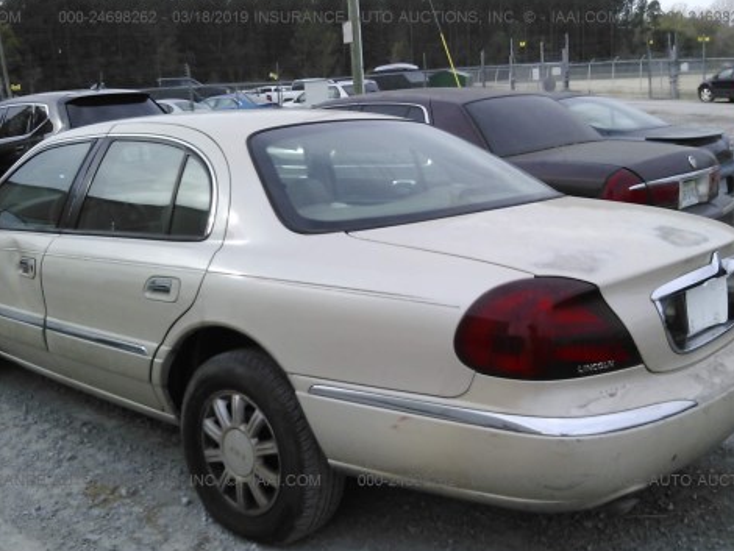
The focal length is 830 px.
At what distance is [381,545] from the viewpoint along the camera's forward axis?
9.53 feet

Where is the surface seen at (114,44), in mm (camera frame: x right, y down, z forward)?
(-23133, -21182, 75971)

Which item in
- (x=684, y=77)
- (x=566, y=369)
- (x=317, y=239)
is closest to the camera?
(x=566, y=369)

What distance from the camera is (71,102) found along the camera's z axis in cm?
971

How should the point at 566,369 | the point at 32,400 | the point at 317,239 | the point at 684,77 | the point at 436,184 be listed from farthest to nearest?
1. the point at 684,77
2. the point at 32,400
3. the point at 436,184
4. the point at 317,239
5. the point at 566,369

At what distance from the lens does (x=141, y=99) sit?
10.3m

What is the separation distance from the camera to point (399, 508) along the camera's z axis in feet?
10.3

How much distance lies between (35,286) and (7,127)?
739cm

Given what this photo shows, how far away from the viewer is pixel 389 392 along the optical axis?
2.44 metres

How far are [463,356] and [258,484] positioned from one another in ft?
3.19

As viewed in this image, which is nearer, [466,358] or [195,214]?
[466,358]

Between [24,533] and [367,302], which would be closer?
[367,302]

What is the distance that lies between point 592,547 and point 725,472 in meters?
0.80

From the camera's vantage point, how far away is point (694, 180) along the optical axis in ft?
18.4

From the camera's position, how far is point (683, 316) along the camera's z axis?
2583mm

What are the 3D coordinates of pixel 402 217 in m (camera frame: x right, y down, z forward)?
(0.12, -0.21, 2.97)

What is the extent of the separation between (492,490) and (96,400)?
8.94 ft

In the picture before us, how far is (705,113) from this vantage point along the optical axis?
76.0ft

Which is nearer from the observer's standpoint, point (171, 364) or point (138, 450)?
point (171, 364)

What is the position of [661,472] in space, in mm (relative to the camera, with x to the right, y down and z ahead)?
(855, 572, 2424)

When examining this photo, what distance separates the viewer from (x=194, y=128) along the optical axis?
334cm

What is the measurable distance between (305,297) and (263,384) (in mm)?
343

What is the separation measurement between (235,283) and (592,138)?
14.5ft
